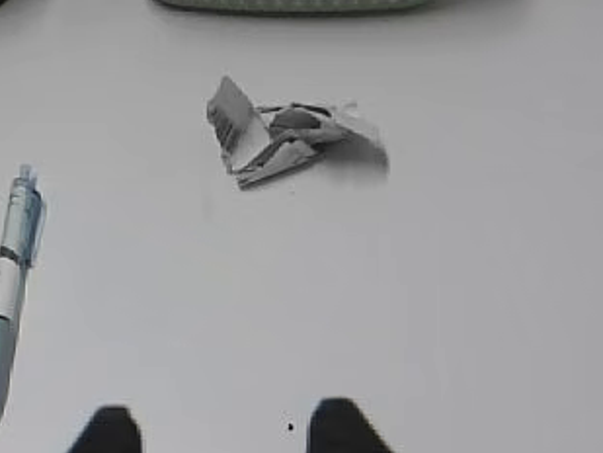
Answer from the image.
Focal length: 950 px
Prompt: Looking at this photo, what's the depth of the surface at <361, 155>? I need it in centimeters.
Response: About 45.1 cm from the camera.

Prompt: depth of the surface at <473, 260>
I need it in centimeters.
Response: 40.9 cm.

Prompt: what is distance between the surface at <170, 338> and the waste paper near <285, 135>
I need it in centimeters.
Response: Close to 11.1 cm.

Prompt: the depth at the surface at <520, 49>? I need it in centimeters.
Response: It's 49.5 cm away.

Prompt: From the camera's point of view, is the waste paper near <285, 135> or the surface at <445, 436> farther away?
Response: The waste paper near <285, 135> is further away.

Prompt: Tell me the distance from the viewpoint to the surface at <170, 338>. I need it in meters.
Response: Around 0.386 m.

